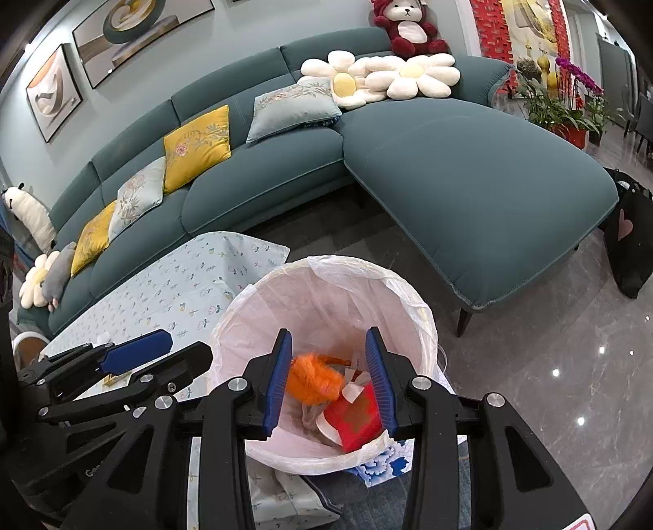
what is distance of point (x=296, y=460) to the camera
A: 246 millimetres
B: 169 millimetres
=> B
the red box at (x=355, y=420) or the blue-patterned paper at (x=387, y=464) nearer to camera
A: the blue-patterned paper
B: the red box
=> B
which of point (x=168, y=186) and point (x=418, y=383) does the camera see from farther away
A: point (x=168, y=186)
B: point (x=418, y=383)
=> A
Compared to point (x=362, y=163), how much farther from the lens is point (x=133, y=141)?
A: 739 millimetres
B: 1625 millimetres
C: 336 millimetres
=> C
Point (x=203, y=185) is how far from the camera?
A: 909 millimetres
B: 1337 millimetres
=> A
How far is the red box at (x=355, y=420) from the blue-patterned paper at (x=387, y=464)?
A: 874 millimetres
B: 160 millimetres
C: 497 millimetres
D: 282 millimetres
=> B
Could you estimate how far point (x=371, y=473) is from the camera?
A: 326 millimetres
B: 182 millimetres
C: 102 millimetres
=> A
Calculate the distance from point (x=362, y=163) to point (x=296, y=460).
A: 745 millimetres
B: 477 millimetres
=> A
